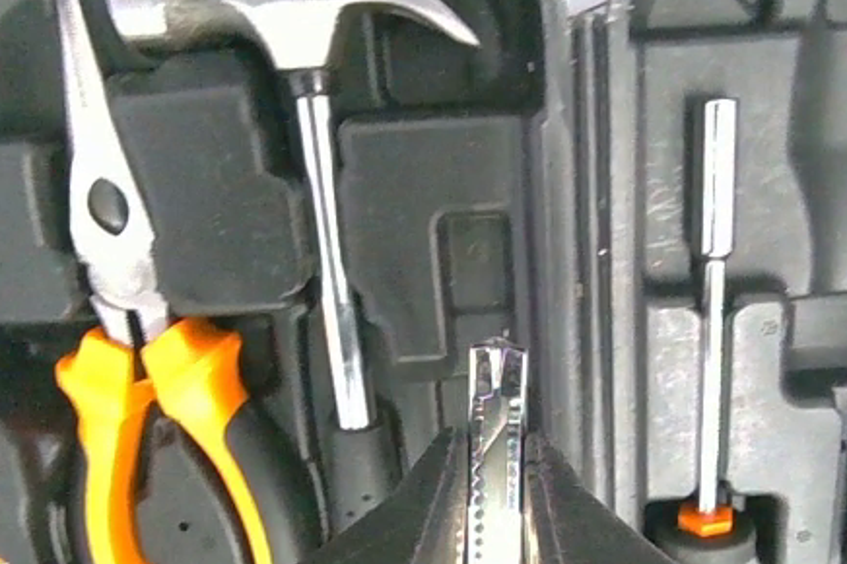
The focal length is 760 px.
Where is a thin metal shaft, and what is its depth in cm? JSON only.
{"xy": [354, 403], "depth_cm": 18.0}
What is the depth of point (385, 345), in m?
0.18
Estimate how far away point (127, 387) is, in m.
0.17
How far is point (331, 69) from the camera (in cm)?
15.5
